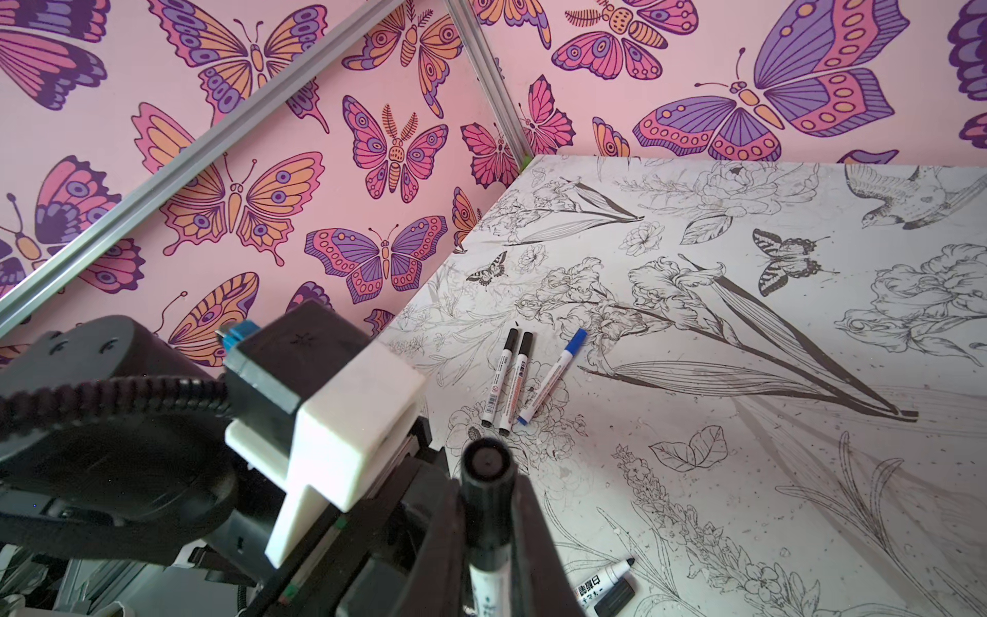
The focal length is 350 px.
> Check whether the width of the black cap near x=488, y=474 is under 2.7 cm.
Yes.
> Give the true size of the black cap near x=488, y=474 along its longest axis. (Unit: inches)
Approx. 1.1 in.
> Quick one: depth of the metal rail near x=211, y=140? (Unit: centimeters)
Approx. 49.9 cm.
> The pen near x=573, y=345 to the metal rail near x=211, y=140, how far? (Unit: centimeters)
Approx. 57.7 cm.
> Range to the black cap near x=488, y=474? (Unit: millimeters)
Approx. 79 mm.
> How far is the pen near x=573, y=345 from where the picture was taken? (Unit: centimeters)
Approx. 44.5 cm.
